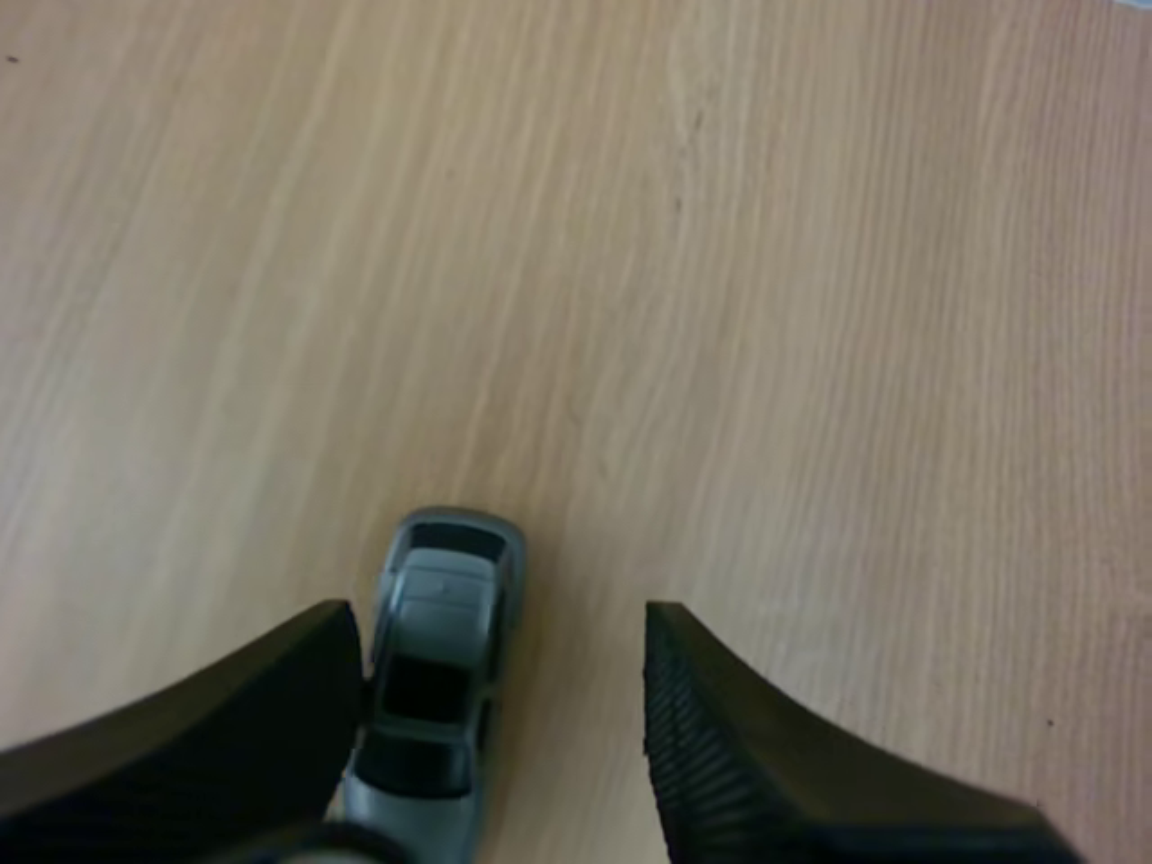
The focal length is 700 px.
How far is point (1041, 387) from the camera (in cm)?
17.0
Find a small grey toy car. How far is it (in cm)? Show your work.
Location: (450, 594)
Endpoints: (373, 674), (497, 697)
Size in the image = sqrt((497 - 373)^2 + (697 - 674)^2) = 126 px
Actual size ≈ 2.2 cm
Distance = focal length * actual size / size in the image = 700 * 2.2 / 126 = 12.2 cm
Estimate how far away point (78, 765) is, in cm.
6.6
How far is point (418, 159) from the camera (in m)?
0.158
